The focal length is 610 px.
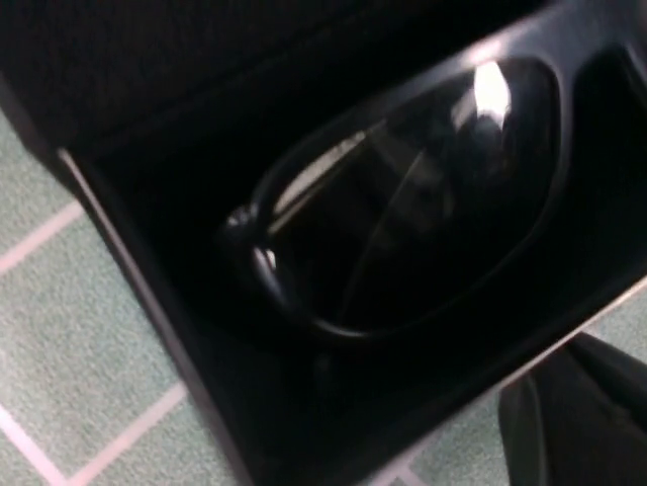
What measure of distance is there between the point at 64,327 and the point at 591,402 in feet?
0.343

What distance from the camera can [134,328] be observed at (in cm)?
13.5

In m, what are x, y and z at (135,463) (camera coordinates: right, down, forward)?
(-0.039, 0.045, 0.131)

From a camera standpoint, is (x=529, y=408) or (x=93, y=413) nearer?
(x=529, y=408)

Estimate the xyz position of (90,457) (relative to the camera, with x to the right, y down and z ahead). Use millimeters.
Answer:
(-48, 43, 130)

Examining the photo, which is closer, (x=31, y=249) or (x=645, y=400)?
(x=645, y=400)

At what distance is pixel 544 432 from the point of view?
0.244 ft

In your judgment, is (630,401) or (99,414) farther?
(99,414)

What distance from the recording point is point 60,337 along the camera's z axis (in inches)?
5.21

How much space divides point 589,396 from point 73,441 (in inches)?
4.01

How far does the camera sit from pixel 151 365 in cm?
13.4

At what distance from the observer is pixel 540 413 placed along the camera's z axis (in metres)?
0.080

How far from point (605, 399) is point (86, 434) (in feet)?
0.333

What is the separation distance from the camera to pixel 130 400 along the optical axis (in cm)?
13.3

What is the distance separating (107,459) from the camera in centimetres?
13.0

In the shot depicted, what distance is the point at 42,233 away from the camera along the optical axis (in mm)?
135
